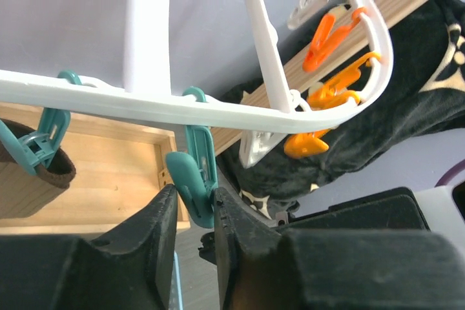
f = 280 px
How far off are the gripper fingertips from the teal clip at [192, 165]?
approximately 2.3 cm
